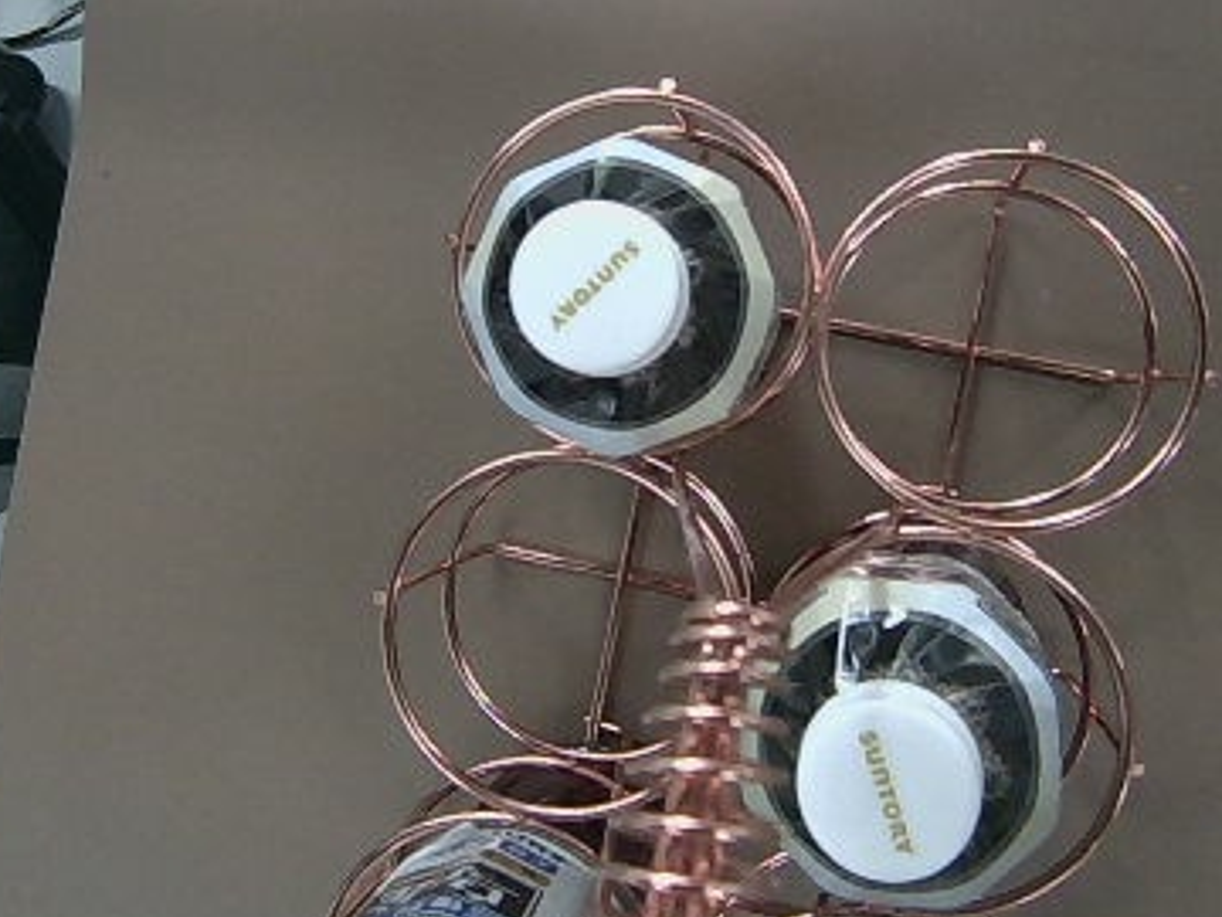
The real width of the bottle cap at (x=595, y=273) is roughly 0.030 meters.
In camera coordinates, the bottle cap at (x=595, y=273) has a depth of 0.267 meters.
